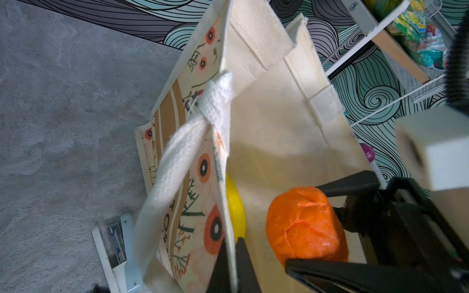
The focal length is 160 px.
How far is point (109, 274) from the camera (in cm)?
22.6
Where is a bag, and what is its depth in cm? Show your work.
Location: (290, 144)
Endpoints: (137, 145), (360, 147)
Size in the image = √((360 - 137)² + (147 - 145)²) = 223 px
True size ≈ 36.6 cm
Distance from the camera = focal length · true size / size in the image = 160 · 36.6 / 223 = 26.3 cm
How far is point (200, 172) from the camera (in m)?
0.113
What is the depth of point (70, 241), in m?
0.237
